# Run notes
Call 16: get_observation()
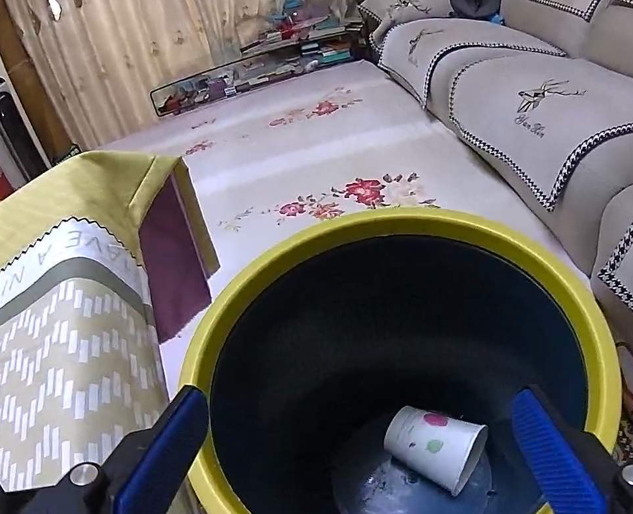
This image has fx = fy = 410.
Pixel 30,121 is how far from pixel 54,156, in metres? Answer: Close to 0.31 meters.
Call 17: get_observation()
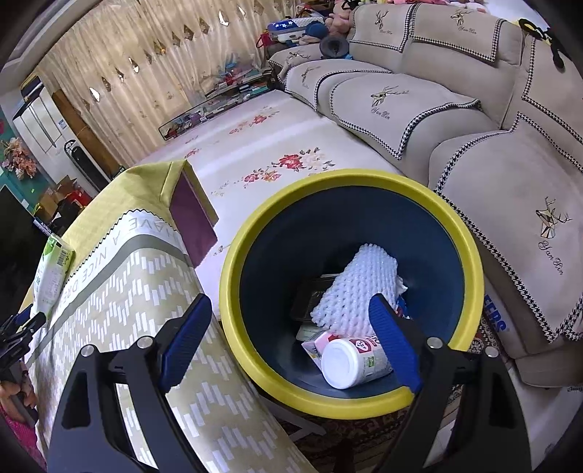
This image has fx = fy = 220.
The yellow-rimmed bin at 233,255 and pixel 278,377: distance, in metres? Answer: That's roughly 0.12 meters.
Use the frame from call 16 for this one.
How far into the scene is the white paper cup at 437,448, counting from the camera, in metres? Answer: Approximately 0.32 meters.
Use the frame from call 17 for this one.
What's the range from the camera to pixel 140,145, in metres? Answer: Its depth is about 2.09 meters.
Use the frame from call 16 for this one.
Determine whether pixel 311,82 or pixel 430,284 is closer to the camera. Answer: Pixel 430,284, by the look of it.
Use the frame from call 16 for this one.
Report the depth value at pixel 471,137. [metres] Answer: Its depth is about 1.05 meters.
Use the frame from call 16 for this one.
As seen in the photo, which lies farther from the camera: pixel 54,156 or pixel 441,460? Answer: Pixel 54,156 is farther.
